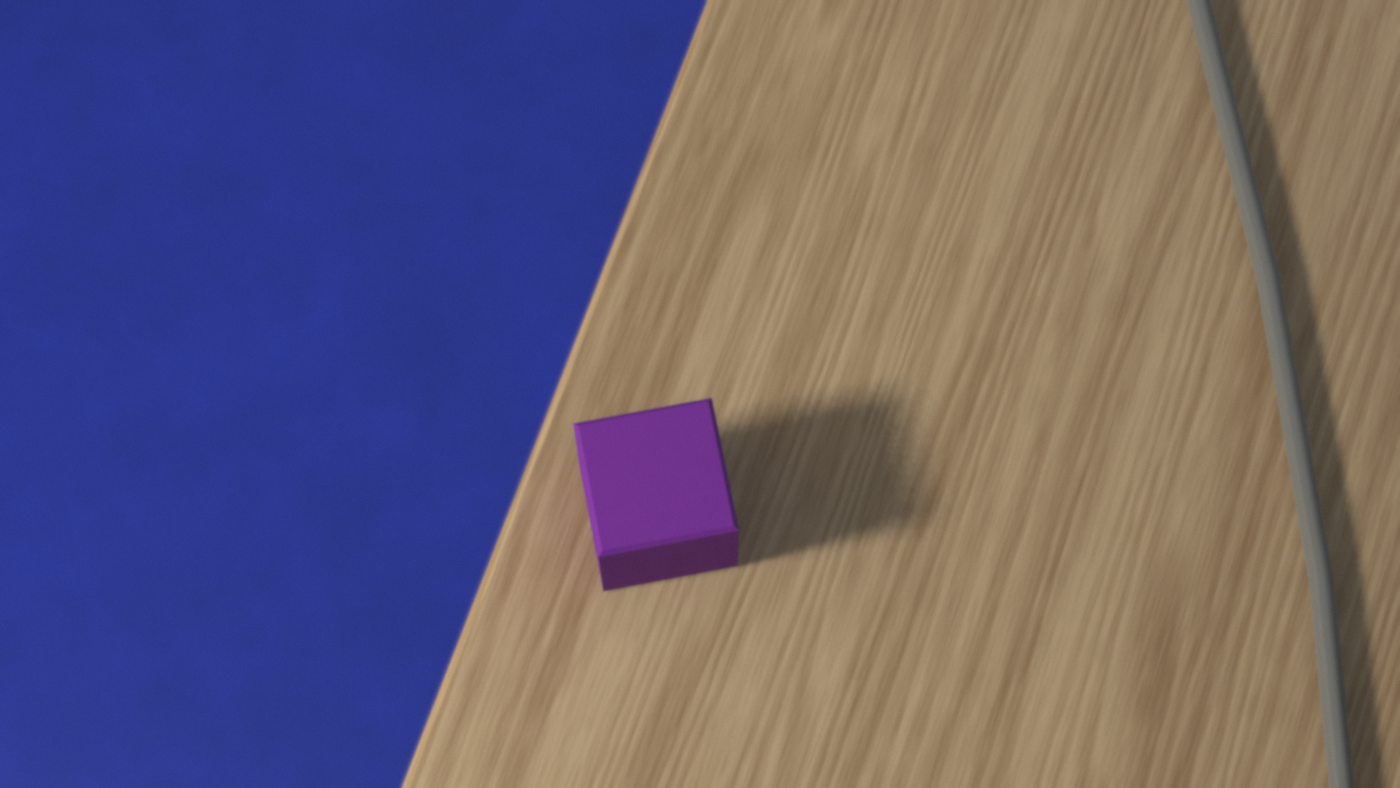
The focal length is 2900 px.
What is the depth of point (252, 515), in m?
1.551
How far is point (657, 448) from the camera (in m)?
0.622
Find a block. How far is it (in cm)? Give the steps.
Pixel: (657, 494)
Endpoints: (642, 411), (674, 577)
Apparent size = √((674 − 642)² + (577 − 411)²) = 169 px
Physical size ≈ 3.9 cm
Distance from the camera = focal length × physical size / apparent size = 2900 × 3.9 / 169 = 66.9 cm
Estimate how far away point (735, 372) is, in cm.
66.0
